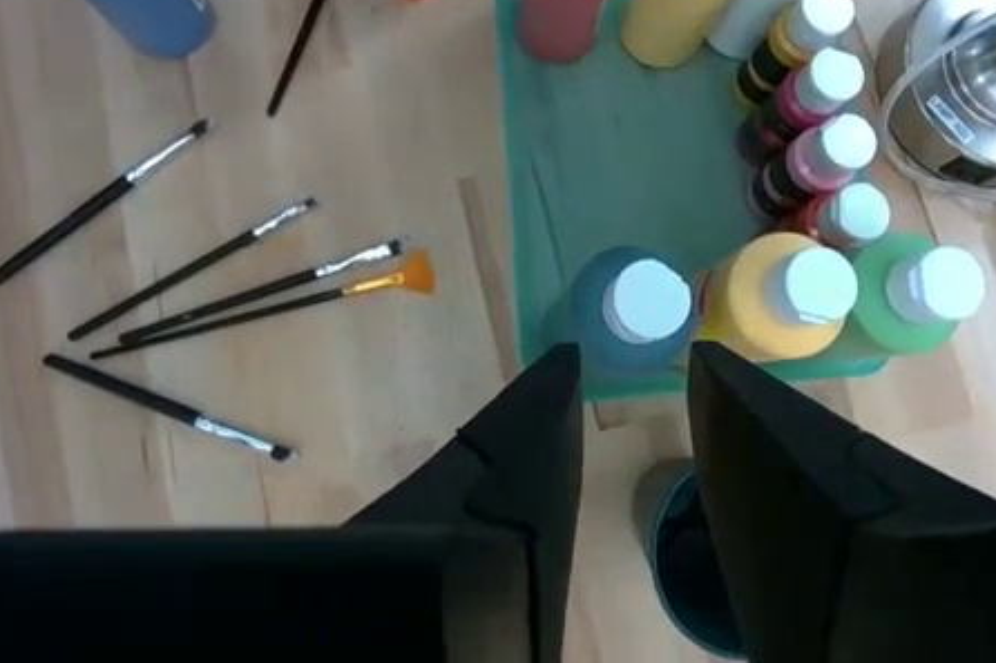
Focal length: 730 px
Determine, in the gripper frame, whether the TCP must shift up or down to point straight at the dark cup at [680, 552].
Down.
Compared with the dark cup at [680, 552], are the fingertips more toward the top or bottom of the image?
Top.
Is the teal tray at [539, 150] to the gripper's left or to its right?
Left.
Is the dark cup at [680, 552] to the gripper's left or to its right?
Right.
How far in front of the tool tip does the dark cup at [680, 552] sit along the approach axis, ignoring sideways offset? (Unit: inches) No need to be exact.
Approx. 7 in.
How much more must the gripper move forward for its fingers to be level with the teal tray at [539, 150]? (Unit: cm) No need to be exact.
Approx. 32 cm.
